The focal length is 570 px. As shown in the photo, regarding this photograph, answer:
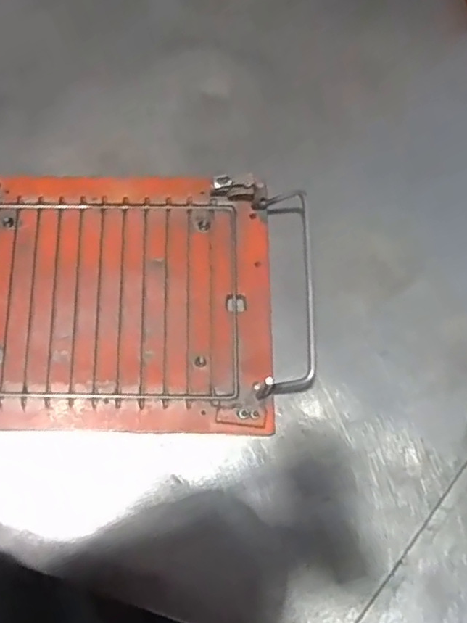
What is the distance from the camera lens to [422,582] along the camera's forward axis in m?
0.457

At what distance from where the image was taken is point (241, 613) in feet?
1.430

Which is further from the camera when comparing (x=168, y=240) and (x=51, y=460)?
(x=168, y=240)

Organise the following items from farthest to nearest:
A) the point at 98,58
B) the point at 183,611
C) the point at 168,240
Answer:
the point at 98,58 > the point at 168,240 > the point at 183,611

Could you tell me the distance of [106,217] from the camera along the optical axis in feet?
1.743

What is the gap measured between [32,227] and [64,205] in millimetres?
37

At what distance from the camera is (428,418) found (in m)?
0.504

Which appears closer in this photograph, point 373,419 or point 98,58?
point 373,419

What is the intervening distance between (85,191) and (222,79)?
19.2 centimetres

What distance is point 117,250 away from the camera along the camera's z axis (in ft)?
1.707

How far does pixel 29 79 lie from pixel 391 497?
0.546 m

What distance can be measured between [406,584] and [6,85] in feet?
2.008

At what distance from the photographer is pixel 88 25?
63.5 cm

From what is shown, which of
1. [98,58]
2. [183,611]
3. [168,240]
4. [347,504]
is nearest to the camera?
[183,611]

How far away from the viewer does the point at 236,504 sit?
463mm

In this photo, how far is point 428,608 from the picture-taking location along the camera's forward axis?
0.452 m

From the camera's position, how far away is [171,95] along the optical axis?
1.968 ft

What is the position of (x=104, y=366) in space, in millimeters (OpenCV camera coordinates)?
(-114, 50, 481)

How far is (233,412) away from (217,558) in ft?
0.391

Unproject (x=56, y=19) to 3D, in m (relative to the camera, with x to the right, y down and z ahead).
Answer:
(-0.199, -0.317, 0.635)

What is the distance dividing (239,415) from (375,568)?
0.161 meters

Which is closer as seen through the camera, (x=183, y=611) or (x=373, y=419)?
(x=183, y=611)

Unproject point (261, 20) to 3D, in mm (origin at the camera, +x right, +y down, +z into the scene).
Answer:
(23, -303, 644)
